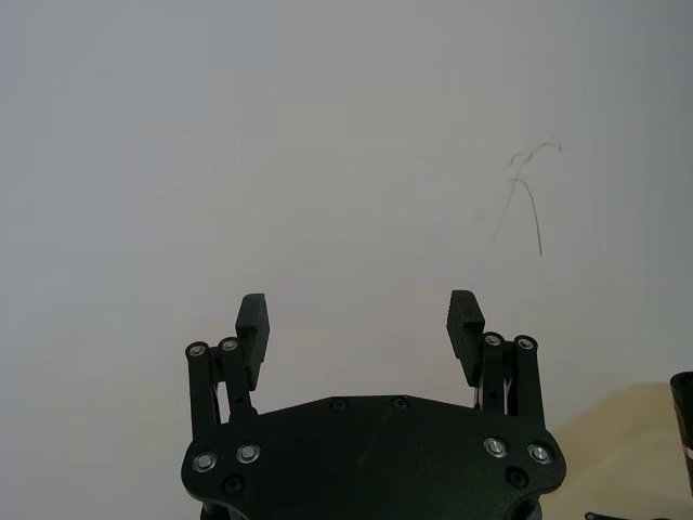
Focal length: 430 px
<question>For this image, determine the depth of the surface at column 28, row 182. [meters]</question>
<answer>About 0.354 m from the camera.</answer>
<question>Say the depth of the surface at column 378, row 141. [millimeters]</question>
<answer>Close to 486 mm.</answer>
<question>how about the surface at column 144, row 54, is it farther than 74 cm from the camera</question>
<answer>No</answer>
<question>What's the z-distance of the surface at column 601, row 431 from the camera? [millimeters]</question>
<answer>Looks like 605 mm.</answer>
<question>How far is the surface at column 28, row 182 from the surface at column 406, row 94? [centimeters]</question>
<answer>I'd say 39.1 cm.</answer>
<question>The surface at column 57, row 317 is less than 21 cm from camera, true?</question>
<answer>No</answer>
